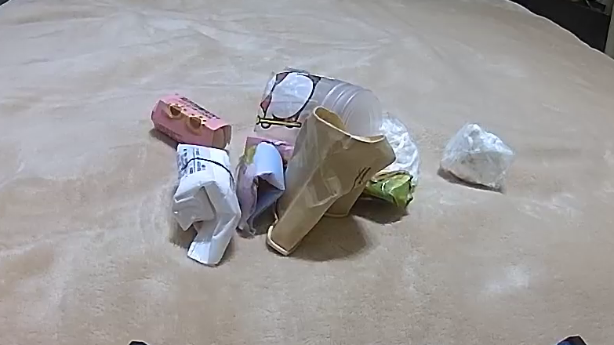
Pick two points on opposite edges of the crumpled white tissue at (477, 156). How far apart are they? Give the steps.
Actual size ≈ 5.8 cm
Edge pixels: (444, 147), (510, 165)
Size in pixels = √((510 − 444)² + (165 − 147)²) = 68 px
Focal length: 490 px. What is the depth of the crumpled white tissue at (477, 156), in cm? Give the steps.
Distance = focal length × actual size ÷ size in pixels = 490 × 5.8 ÷ 68 = 41.8 cm
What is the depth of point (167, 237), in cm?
27.3
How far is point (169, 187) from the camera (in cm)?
32.1
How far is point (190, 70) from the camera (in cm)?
49.1
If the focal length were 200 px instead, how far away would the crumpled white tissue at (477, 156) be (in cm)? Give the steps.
Distance = focal length × actual size ÷ size in pixels = 200 × 5.8 ÷ 68 = 17.1 cm
